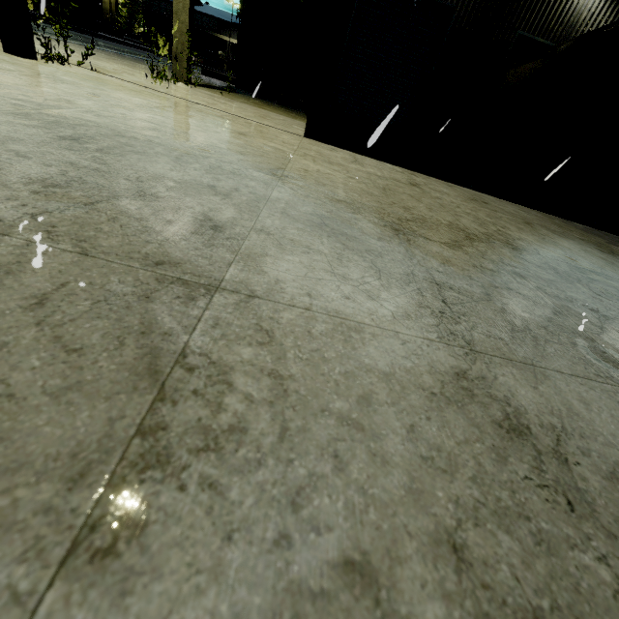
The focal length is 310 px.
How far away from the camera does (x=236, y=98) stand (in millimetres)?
6246

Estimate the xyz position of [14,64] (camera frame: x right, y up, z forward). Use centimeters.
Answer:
(-237, 197, 249)

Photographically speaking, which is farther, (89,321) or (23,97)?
(23,97)

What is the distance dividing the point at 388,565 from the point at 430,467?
166mm

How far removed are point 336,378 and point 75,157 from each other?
4.30 feet

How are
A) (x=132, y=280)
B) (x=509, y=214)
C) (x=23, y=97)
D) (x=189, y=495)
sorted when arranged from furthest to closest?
(x=509, y=214)
(x=23, y=97)
(x=132, y=280)
(x=189, y=495)

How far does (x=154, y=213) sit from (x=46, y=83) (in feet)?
7.42

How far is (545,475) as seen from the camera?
1.76ft

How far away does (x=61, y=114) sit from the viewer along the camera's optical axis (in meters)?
1.62

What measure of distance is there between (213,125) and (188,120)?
0.73 ft

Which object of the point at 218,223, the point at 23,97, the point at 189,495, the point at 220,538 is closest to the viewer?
the point at 220,538

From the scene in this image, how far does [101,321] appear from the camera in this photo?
0.55 meters

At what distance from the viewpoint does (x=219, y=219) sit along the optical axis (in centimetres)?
106

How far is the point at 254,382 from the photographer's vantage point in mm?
531

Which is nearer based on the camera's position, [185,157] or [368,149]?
[185,157]

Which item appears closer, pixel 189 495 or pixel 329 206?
pixel 189 495

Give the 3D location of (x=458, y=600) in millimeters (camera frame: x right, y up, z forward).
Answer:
(172, -334, 356)

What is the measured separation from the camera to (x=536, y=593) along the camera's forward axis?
0.38 metres

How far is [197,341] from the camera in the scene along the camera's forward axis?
572 mm

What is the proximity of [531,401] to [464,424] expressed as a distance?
23 centimetres

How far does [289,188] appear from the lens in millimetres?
1653

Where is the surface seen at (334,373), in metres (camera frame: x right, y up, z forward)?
(0.05, -0.12, 0.60)

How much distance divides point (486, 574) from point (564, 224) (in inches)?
180
